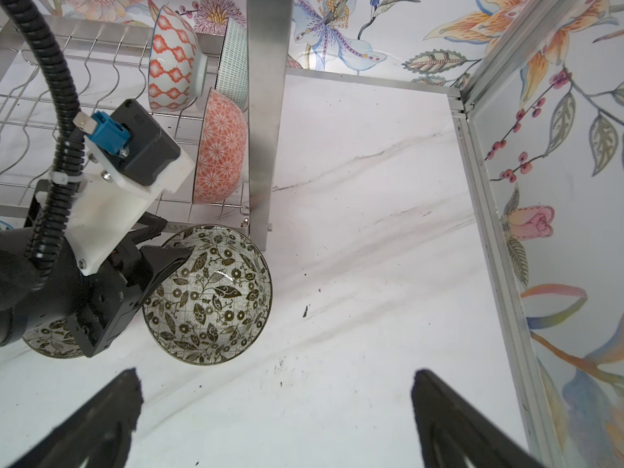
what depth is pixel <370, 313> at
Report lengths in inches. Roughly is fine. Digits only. 14
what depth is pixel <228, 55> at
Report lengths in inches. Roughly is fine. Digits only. 12
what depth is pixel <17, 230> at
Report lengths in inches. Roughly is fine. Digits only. 5
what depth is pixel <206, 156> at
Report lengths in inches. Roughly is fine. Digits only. 10
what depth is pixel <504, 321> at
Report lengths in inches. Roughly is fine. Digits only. 15
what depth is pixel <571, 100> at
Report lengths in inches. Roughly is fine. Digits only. 16
